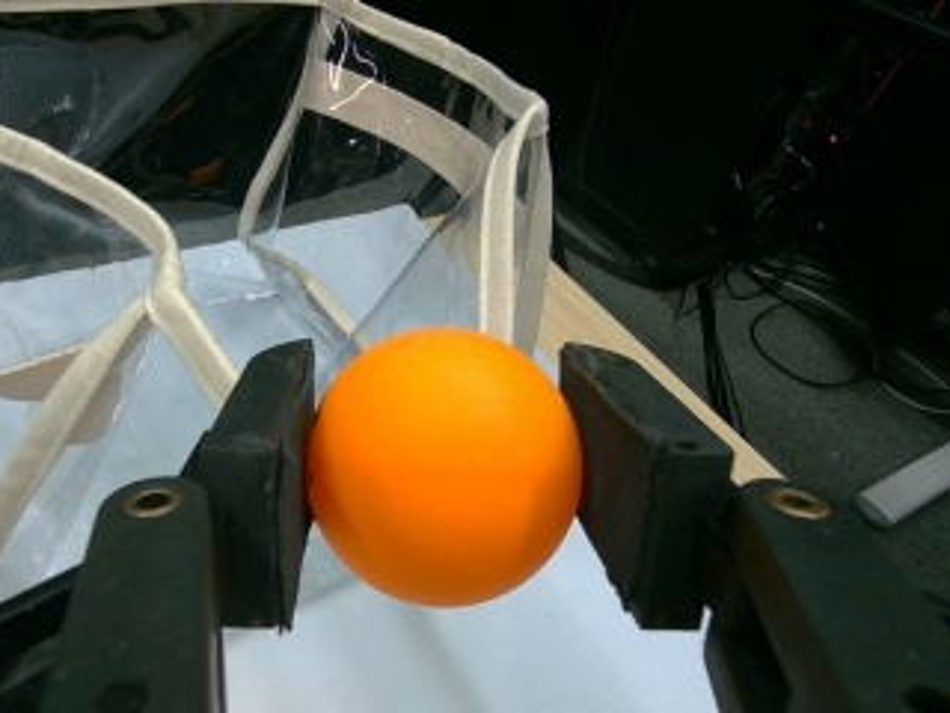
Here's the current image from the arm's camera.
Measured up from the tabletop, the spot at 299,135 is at 0.112 m.
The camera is 0.289 m above the tabletop.
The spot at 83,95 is 0.150 m above the tabletop.
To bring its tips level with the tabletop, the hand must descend 0.206 m.
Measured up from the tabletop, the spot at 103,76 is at 0.157 m.
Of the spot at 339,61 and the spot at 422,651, the spot at 339,61 is higher.
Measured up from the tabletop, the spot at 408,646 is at 0.000 m.
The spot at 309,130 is 0.115 m above the tabletop.
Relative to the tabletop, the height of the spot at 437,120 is 0.146 m.
